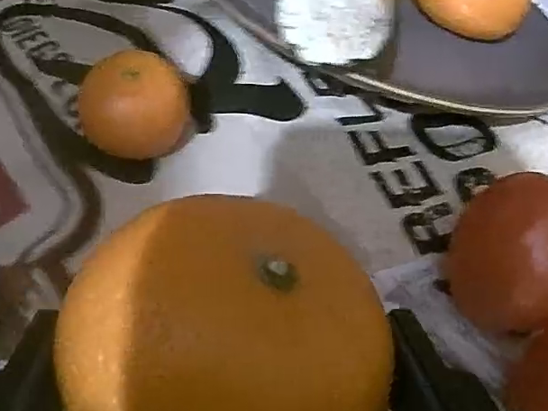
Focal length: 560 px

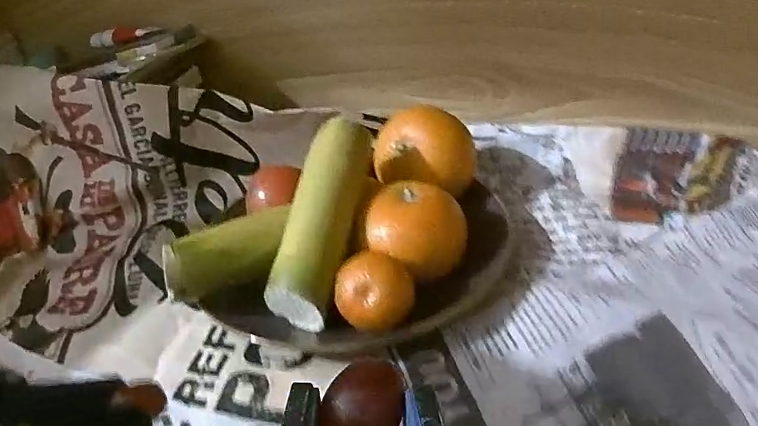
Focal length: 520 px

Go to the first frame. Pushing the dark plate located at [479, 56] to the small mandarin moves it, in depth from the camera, closer
